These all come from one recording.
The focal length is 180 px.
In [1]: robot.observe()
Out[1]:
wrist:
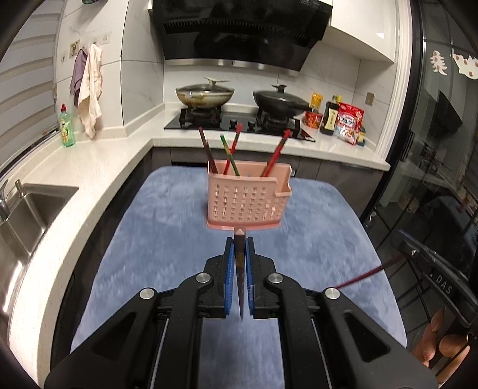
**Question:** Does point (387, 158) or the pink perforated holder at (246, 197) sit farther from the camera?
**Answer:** Point (387, 158).

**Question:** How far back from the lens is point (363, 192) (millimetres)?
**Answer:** 975 millimeters.

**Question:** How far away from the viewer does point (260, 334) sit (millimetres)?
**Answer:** 243 millimeters.

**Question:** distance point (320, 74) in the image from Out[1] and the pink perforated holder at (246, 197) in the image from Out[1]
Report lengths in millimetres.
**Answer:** 1240 millimeters.

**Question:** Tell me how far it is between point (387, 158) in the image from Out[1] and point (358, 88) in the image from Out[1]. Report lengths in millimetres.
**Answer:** 622 millimeters.

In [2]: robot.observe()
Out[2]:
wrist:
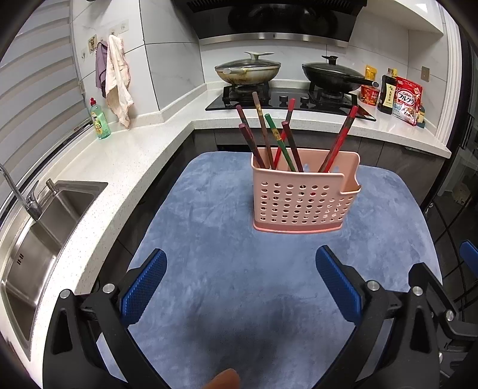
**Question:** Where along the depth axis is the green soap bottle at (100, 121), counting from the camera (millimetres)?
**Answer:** 649 millimeters.

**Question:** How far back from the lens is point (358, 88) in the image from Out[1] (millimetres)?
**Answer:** 1036 millimeters.

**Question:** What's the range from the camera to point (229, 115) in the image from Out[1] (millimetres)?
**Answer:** 1055 millimeters.

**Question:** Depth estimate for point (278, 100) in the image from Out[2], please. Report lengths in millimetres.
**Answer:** 756 millimeters.

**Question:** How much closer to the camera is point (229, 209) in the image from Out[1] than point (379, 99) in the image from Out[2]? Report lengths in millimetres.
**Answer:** 308 millimeters.

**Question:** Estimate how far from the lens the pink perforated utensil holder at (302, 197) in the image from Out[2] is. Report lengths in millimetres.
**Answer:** 273 millimeters.

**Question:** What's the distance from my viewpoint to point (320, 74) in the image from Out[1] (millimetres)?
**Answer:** 1039 millimeters.

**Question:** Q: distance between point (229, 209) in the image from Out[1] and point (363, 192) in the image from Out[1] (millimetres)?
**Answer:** 992 millimeters.

